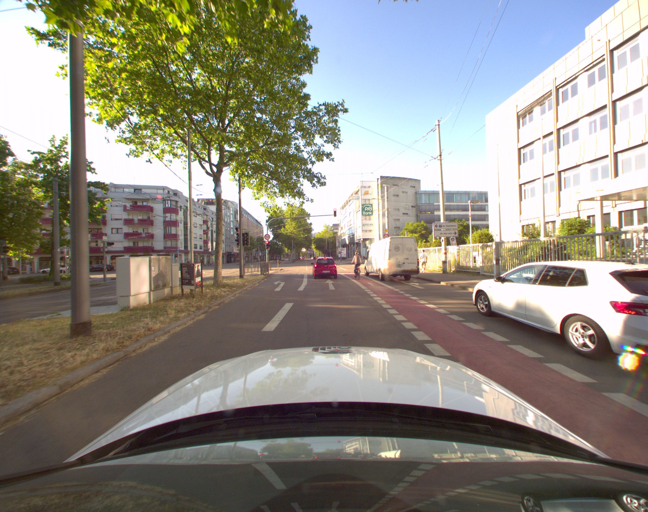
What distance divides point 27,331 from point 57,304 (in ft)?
21.2

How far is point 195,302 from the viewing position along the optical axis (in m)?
7.58

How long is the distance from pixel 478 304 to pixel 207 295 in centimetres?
863

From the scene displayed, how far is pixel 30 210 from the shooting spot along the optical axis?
2083cm

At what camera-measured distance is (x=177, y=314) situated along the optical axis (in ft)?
20.1

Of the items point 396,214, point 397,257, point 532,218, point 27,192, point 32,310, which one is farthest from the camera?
point 396,214

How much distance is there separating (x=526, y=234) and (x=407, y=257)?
67.5 feet

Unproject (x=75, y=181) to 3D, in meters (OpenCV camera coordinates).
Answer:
(-4.62, -1.32, 4.42)

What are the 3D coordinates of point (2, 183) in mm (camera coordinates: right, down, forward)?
(-25799, -5549, 19160)

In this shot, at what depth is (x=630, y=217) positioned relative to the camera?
22.0 metres

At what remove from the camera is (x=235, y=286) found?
11.4 metres

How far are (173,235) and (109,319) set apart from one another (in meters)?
53.8

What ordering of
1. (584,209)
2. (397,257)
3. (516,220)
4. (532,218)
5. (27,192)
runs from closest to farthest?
(397,257) < (27,192) < (584,209) < (532,218) < (516,220)

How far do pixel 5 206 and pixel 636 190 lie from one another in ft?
140

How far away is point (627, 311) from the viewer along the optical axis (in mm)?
3193

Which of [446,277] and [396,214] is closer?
[446,277]

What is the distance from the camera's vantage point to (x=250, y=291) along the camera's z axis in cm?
1065

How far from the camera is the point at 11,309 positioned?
8582 mm

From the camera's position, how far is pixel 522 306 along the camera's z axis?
4.86 metres

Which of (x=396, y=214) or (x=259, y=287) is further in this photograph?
(x=396, y=214)

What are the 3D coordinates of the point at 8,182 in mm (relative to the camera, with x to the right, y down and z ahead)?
(-24290, -5369, 18417)

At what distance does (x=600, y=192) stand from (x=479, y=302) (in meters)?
16.2

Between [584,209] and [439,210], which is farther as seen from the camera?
[439,210]
